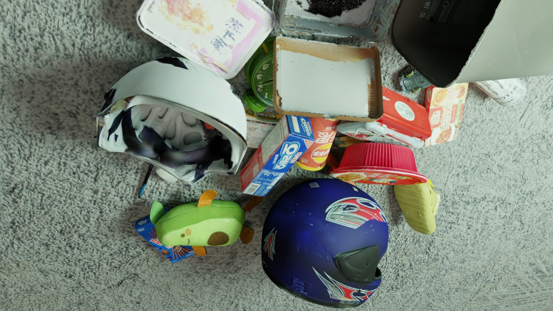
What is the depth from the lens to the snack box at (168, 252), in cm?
92.8
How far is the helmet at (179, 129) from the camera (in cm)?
63.3
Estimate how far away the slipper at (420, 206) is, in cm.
96.6
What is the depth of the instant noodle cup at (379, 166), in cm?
80.9
